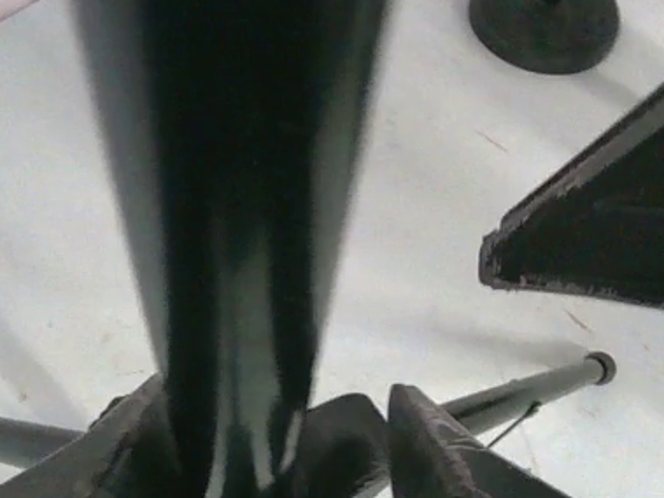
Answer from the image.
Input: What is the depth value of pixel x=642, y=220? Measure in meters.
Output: 0.193 meters.
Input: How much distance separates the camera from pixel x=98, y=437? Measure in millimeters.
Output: 107 millimeters.
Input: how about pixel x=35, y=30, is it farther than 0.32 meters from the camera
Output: Yes.
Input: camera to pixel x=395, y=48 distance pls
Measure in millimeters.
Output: 558 millimeters.
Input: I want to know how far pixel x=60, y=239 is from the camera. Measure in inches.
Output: 17.4 inches.
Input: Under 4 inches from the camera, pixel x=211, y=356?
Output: Yes.
